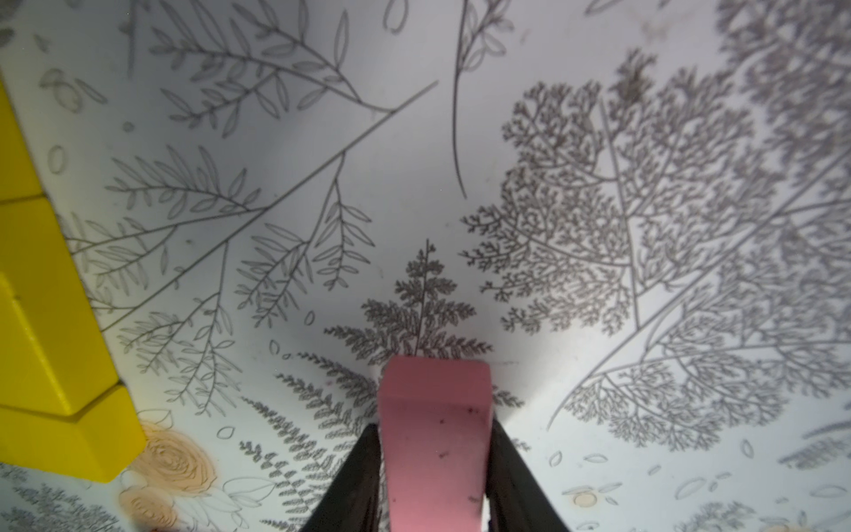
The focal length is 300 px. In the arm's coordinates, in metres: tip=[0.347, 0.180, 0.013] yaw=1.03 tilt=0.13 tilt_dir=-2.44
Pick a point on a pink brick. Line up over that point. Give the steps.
Pink brick: pixel (435, 404)
Where the gripper would land: (431, 438)
Gap right in the image ≈ 0.002 m
Gap up in the image ≈ 0.022 m
Image right, in the arm's axes = (cos(yaw), sin(yaw)) = (cos(1.03), sin(1.03)) = (0.515, 0.857)
Image up, in the arm's axes = (-sin(yaw), cos(yaw)) = (-0.857, 0.515)
Move = gap right × image right + gap up × image up = 0.002 × (0.515, 0.857) + 0.022 × (-0.857, 0.515) = (-0.018, 0.013) m
New position = tip + move = (0.347, 0.180) + (-0.018, 0.013) = (0.329, 0.193) m
Distance to move = √((-0.018)² + 0.013²) = 0.022 m
Already lined up (within 0.02 m)? 0.022 ≥ 0.02, so no
